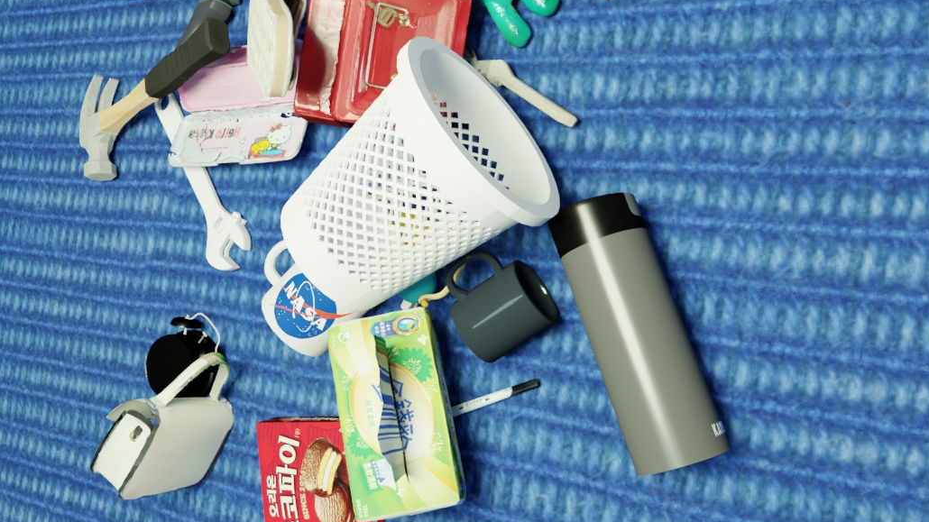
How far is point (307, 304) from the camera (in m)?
0.853
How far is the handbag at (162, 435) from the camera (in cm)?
94.9
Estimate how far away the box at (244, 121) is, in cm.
99.7
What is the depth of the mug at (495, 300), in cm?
79.9
